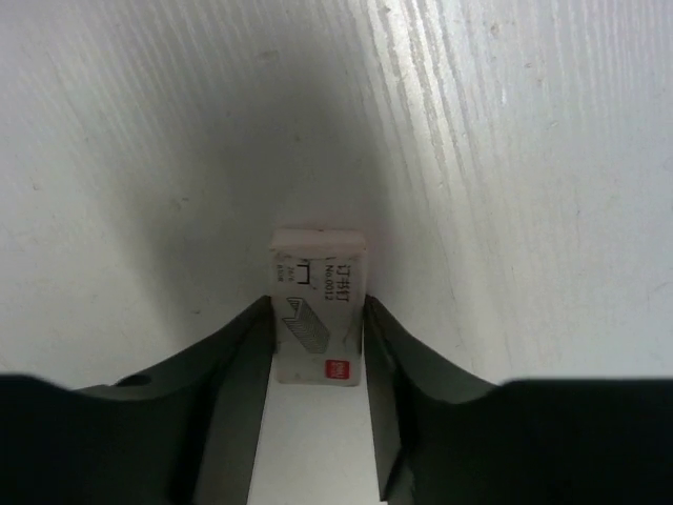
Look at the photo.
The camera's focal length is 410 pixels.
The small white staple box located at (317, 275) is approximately 29 millimetres in width.
